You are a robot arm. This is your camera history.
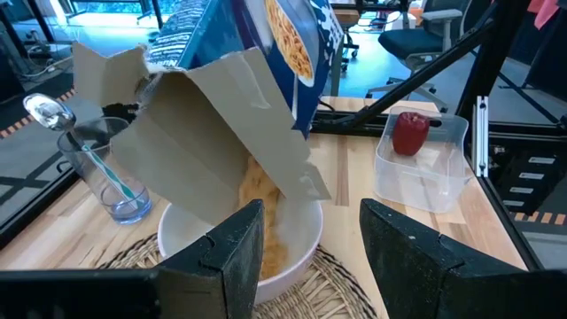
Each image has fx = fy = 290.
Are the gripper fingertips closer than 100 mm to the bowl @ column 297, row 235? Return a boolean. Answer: False
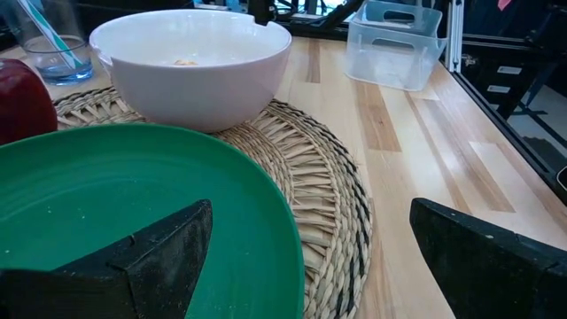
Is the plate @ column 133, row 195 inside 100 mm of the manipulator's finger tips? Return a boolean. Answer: False
